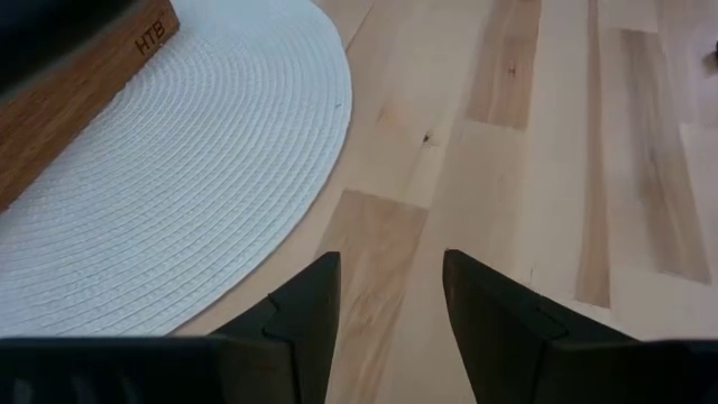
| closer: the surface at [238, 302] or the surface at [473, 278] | surface at [473, 278] |
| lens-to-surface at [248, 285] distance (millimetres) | 172 |
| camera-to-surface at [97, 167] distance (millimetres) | 212 |
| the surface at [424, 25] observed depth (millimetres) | 290 |
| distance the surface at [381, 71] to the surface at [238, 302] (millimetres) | 183 |
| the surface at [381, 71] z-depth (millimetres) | 260 |
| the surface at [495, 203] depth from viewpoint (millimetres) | 199 |
